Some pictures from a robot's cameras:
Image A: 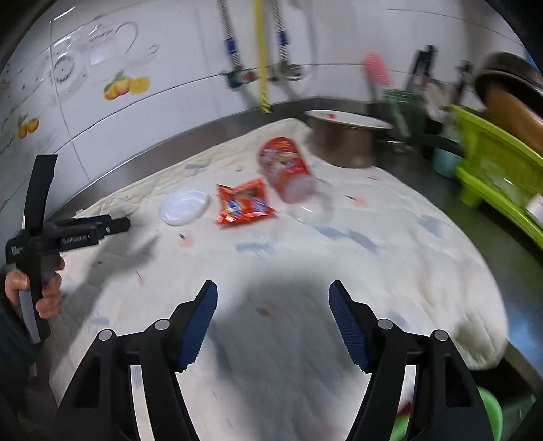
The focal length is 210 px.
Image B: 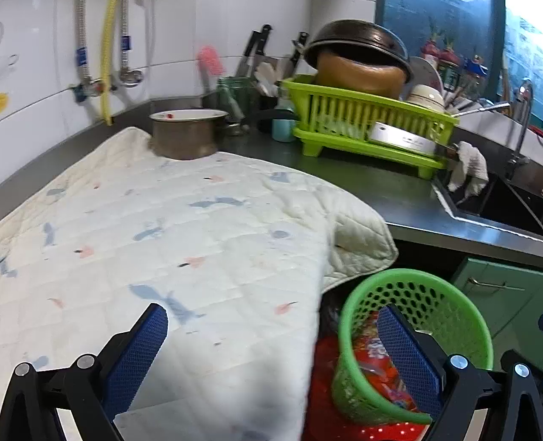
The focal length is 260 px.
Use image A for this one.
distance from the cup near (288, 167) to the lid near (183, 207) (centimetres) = 20.4
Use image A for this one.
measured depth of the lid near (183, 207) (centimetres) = 36.0
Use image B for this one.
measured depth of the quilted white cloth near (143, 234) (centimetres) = 35.4
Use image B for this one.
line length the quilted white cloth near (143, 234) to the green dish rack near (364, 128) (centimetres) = 49.8
